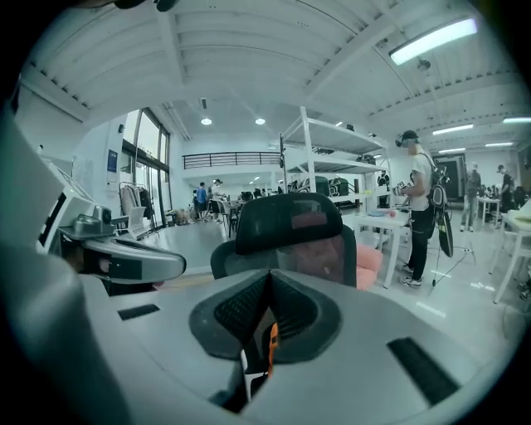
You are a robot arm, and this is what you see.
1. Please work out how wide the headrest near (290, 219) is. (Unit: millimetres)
Roughly 166 mm.
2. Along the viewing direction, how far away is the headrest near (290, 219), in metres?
Roughly 0.398 m.
